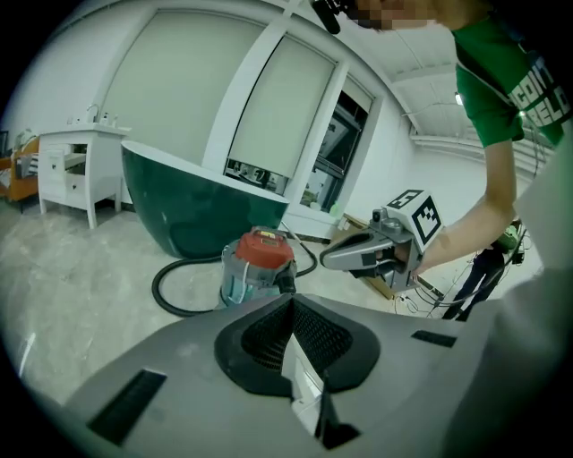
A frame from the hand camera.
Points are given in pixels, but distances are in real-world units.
1. How far is the spot at (199, 158) away from the spot at (401, 182)? A rough figure will do. Reply in plain English.
I get 329 cm.
2. Does the spot at (345, 115) lie beyond 350 cm of the camera? Yes or no?
No
3. farther from camera: the spot at (176, 159) than the spot at (401, 182)? Yes or no?
No
4. What depth does the camera see the spot at (295, 148) at? A rough figure will do. Reply in plain English.
Close to 145 cm.
